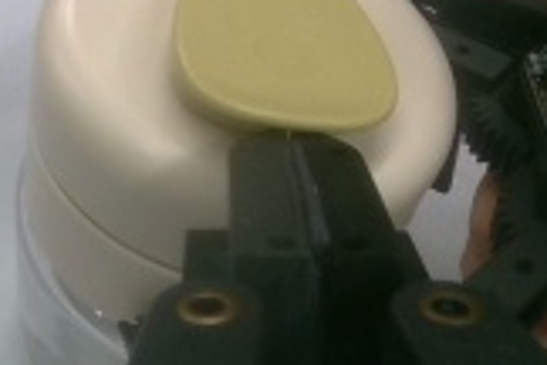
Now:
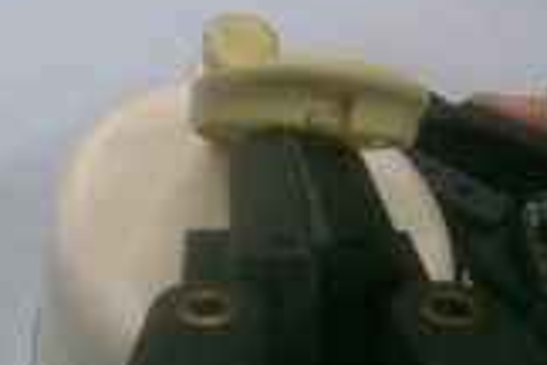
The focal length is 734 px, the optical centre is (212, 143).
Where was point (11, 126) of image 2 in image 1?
out of view
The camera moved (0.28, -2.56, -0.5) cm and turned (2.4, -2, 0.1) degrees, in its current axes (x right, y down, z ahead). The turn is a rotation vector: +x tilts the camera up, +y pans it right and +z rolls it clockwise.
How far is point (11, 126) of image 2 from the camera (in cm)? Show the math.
Same point in image 1: out of view, so can't triangulate
Estimated depth ≈ 29.3 cm
